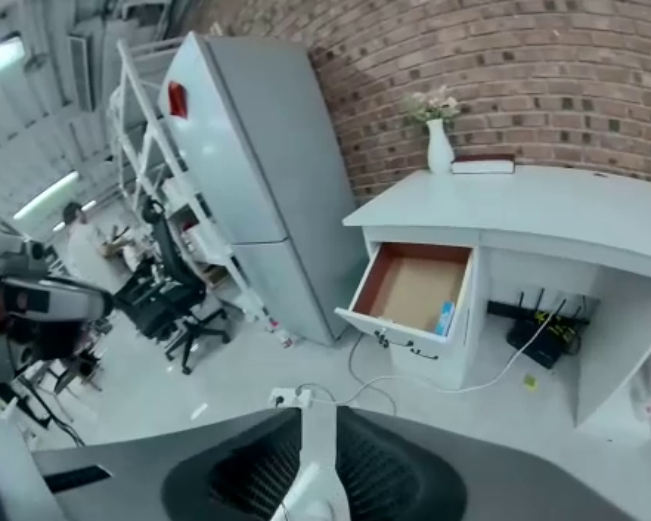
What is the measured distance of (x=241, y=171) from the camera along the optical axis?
2.793ft

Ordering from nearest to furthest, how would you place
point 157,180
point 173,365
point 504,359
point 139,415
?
1. point 504,359
2. point 139,415
3. point 173,365
4. point 157,180

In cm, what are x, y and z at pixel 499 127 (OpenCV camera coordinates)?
(71.2, -57.4, 75.0)

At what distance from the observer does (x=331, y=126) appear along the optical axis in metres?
1.146

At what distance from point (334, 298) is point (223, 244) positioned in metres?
0.762

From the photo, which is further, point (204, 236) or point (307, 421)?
point (204, 236)

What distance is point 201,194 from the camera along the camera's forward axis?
1.166 metres

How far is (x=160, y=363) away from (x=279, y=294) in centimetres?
147.1

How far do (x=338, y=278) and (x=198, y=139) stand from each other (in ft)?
3.261

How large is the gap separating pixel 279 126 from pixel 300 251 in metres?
0.557

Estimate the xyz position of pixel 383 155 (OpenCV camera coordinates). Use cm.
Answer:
(30.4, -56.2, 115.1)

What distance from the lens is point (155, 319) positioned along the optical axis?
1244 mm

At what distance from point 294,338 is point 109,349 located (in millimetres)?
2955

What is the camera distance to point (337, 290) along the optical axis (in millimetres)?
1256

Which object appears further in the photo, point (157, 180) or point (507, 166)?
point (157, 180)

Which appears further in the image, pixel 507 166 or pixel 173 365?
pixel 173 365

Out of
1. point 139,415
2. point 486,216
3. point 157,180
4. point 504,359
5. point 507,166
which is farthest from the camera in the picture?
point 157,180

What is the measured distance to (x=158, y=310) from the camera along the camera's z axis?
127.8 centimetres

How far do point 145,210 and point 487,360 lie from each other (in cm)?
237.9

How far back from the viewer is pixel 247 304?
5.222 ft

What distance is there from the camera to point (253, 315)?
1540 mm

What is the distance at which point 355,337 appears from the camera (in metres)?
1.291

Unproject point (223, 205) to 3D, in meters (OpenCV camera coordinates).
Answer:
(-0.513, -0.289, 1.083)
